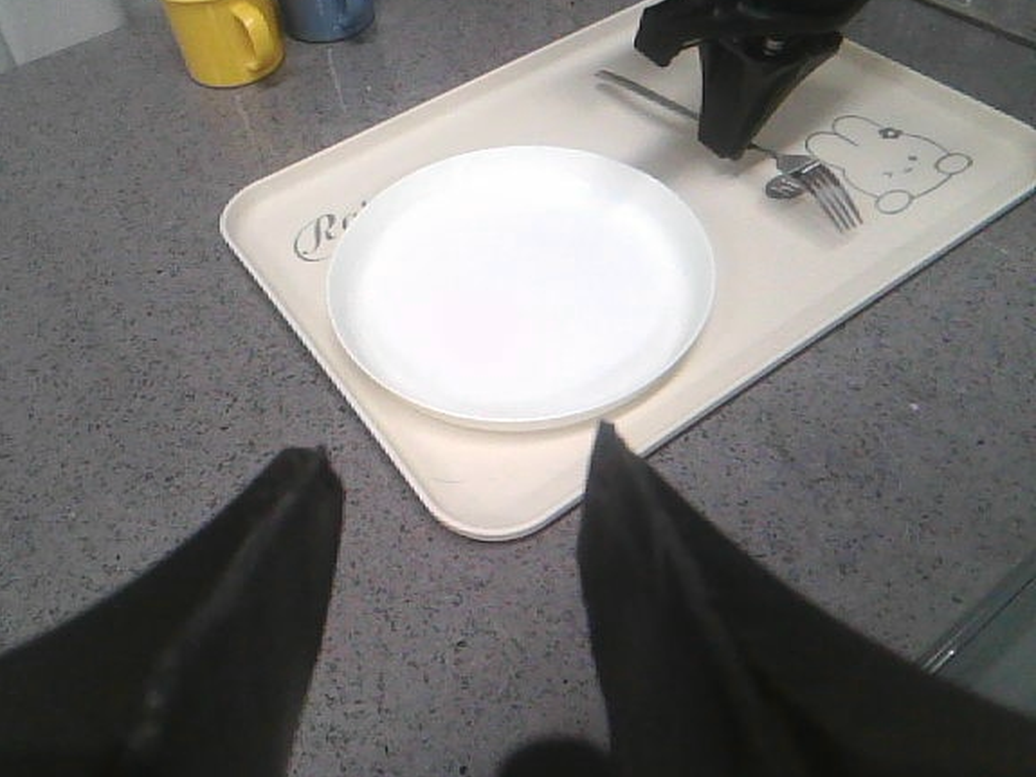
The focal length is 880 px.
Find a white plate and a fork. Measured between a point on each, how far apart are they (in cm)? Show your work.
White plate: pixel (518, 285), depth: about 43.2 cm
Fork: pixel (809, 172), depth: about 47.0 cm
Difference across the image: about 16.8 cm
Depth difference = 47.0 - 43.2 = 3.8 cm
Distance = sqrt(difference across the image^2 + depth difference^2) = sqrt(16.8^2 + 3.8^2) = 17.2 cm
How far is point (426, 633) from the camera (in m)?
0.33
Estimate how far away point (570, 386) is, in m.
0.39
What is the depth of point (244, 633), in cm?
8.4
